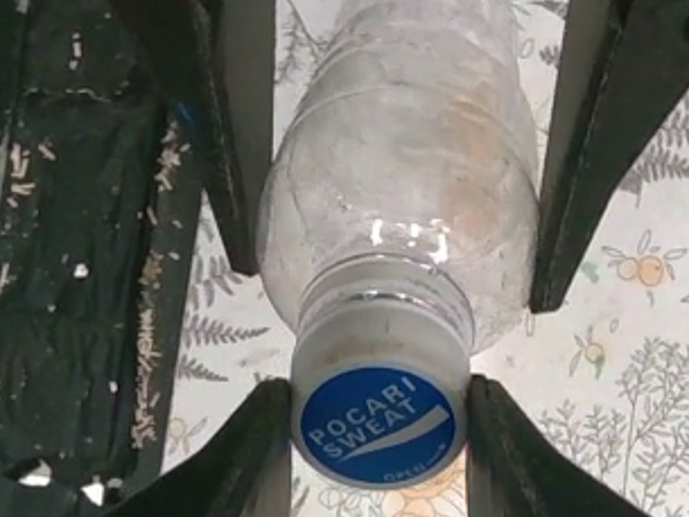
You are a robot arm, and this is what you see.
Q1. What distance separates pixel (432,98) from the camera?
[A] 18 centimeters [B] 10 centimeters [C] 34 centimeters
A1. A

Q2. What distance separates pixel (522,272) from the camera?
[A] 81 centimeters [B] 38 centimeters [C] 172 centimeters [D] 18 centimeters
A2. D

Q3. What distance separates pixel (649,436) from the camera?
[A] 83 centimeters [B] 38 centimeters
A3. B

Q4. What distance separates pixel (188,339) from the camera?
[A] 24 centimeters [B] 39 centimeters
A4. B

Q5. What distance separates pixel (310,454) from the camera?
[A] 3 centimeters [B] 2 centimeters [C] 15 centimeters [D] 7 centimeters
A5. C

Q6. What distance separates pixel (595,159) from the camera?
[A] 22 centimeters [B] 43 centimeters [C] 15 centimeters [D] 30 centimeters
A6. C

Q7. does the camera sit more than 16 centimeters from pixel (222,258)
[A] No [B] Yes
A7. B

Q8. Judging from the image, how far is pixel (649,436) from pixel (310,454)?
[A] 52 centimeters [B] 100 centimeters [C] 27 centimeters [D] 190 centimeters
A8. C

